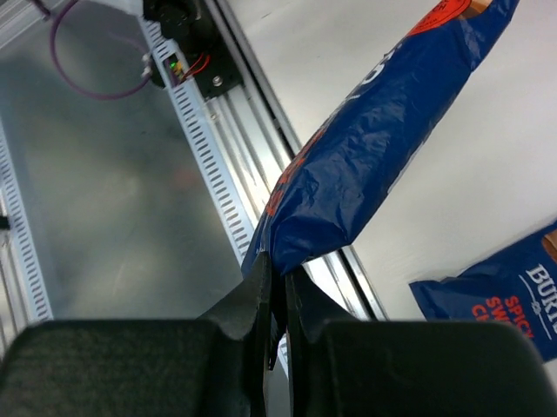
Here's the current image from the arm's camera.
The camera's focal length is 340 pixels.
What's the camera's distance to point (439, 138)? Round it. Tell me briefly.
Measured from the camera, point (439, 138) is 43cm away.

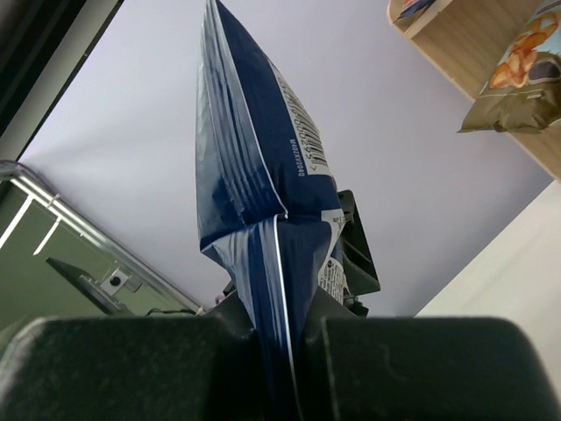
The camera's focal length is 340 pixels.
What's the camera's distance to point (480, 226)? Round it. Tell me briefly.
Measured from the camera, point (480, 226) is 76cm away.

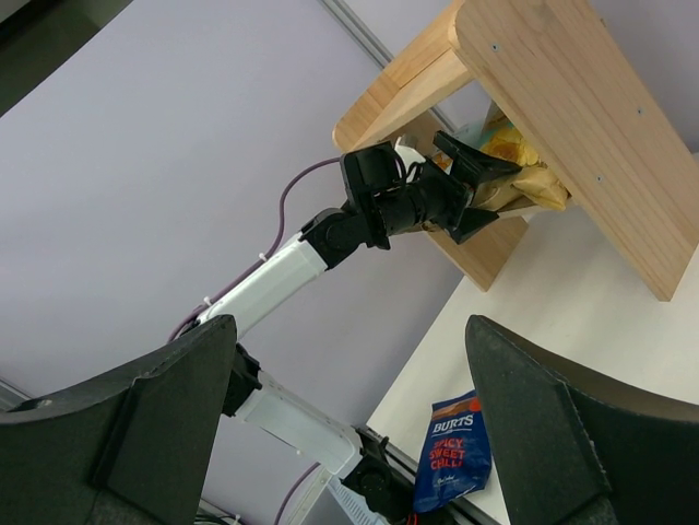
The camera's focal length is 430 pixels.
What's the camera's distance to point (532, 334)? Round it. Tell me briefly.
Measured from the camera, point (532, 334) is 75cm away.

